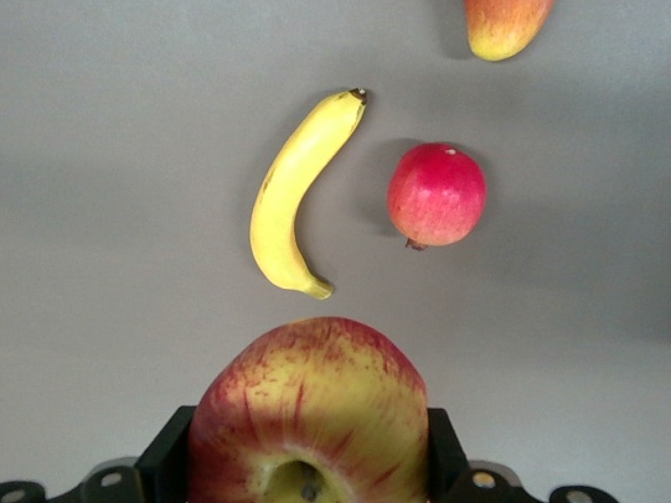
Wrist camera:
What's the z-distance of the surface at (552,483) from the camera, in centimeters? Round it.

56 cm.

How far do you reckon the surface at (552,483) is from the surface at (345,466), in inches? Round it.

22 in.

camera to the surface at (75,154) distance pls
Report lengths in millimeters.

426 mm.

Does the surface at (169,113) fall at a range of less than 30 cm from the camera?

No.

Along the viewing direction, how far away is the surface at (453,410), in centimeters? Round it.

52 cm.

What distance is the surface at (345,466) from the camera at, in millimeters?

119 mm.

